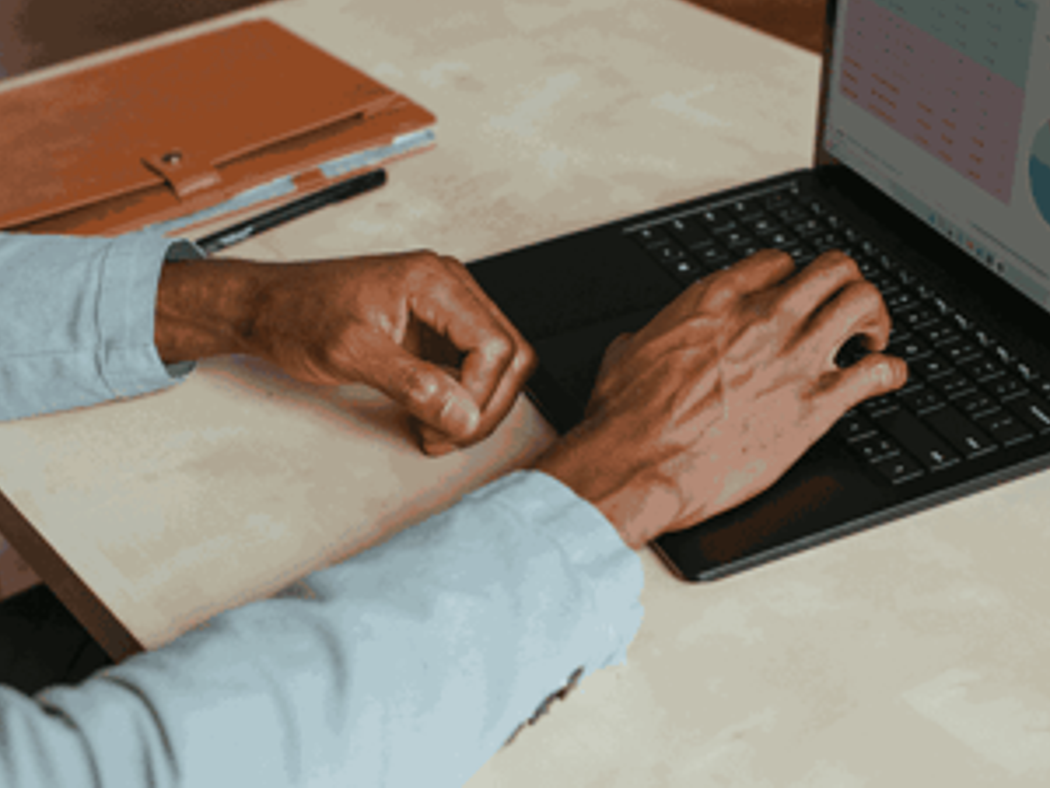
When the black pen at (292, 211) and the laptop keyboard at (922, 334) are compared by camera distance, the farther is the black pen.
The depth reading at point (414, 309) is 80.9 centimeters.
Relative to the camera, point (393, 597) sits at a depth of 68.3 centimeters.
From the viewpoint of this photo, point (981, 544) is 73.5 centimeters away.
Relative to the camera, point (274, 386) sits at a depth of 84.6 centimeters.
